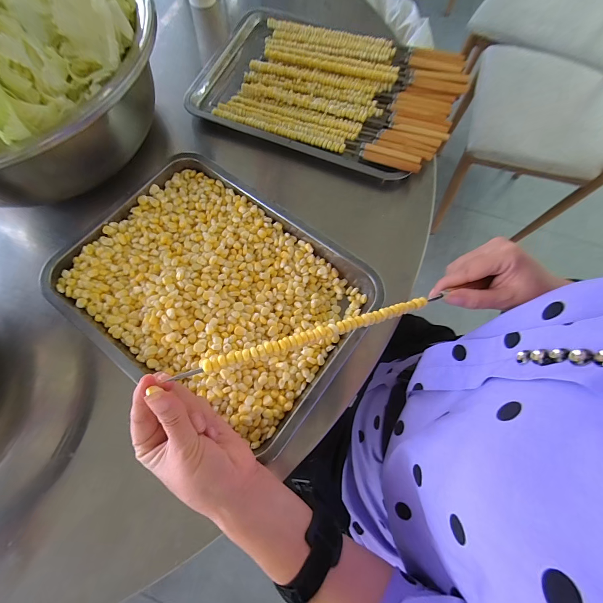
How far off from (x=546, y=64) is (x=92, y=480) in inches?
57.33

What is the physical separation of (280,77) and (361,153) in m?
0.21

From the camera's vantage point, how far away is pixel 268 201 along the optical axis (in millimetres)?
378

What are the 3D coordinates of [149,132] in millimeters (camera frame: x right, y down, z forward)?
(-249, -278, 481)

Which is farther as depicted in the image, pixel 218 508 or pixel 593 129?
pixel 593 129

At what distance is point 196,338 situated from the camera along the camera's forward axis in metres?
0.33

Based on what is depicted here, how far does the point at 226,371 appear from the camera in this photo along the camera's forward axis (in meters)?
0.32

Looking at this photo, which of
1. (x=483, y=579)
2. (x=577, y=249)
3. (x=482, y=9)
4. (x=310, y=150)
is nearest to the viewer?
(x=483, y=579)

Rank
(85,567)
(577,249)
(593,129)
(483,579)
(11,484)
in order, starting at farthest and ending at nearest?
1. (577,249)
2. (593,129)
3. (11,484)
4. (85,567)
5. (483,579)

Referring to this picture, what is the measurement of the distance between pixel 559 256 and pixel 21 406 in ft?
5.45

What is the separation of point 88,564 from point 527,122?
1.23 m

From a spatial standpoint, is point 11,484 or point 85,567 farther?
point 11,484

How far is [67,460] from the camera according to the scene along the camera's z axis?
32.6 centimetres

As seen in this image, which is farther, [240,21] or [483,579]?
[240,21]

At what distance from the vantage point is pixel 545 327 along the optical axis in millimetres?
221

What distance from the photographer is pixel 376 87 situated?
46.7cm

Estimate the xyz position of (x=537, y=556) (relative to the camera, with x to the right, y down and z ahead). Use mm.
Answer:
(118, 128, 146)

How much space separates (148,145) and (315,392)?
479 millimetres

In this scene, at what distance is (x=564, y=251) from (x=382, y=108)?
1.20m

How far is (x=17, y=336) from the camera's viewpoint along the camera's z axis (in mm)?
378

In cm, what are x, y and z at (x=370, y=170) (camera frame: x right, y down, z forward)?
(10.1, -19.2, 42.8)

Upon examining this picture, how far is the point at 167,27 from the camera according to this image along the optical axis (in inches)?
22.23

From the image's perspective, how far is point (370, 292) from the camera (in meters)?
0.36
